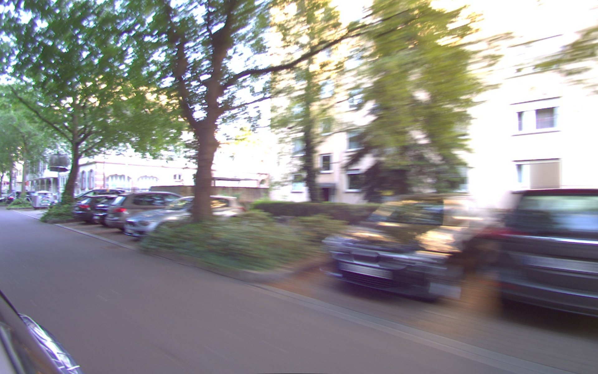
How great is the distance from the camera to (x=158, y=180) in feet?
122

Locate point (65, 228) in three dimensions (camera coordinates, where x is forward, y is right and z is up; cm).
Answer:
(1384, -1018, -185)

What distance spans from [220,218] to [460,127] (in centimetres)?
668

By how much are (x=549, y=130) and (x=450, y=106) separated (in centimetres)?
1070

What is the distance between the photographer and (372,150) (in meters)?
13.7

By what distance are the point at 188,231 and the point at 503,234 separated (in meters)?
6.92

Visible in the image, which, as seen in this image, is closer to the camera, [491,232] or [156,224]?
[491,232]

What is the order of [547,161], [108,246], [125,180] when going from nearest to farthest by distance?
[108,246] < [547,161] < [125,180]

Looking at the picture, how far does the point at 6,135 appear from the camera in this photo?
29088mm

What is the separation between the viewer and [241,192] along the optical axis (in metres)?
22.1

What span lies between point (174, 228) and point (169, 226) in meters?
0.33

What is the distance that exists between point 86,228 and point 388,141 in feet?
44.7

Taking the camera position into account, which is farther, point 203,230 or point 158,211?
point 158,211

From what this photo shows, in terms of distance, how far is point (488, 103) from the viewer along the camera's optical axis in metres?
7.20

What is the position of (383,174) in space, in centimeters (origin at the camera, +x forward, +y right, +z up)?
(1393, 399, 50)

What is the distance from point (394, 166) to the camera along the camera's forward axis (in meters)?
12.5

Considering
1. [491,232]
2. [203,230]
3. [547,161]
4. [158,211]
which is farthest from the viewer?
[547,161]

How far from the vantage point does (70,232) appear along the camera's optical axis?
12.8m

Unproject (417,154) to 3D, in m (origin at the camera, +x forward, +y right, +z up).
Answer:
(12.83, 5.10, 1.28)

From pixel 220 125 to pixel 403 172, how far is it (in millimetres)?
7641

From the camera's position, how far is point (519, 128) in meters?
15.5

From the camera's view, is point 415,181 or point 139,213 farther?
point 415,181

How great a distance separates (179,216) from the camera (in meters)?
10.2
